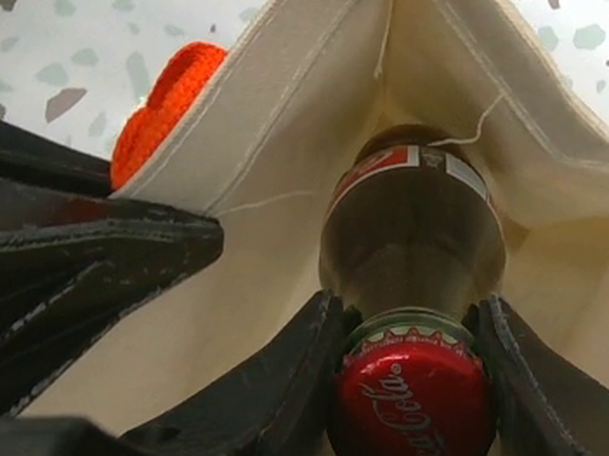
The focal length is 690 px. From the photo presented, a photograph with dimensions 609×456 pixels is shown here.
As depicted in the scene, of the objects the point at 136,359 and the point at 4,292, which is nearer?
the point at 4,292

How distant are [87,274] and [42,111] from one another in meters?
0.31

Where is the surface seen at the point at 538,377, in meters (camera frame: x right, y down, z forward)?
(0.033, 0.021, 0.092)

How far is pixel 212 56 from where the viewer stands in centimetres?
15.1

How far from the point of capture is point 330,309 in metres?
0.13

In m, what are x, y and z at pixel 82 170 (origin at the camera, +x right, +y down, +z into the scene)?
(-0.043, -0.011, 0.144)

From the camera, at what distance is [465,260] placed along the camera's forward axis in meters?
0.16

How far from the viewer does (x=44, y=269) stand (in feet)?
0.44

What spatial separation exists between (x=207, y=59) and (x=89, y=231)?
0.04 metres

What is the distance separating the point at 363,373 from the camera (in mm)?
105

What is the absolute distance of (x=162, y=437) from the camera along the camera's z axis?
76mm

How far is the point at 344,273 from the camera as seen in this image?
0.16m

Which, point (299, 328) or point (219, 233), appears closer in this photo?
point (299, 328)

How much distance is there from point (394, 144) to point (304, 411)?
124 millimetres

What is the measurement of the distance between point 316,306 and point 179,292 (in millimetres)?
66

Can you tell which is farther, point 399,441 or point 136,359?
point 136,359

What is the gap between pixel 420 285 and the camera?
5.36 inches

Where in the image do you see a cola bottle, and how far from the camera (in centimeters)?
[413,224], 16.3 centimeters
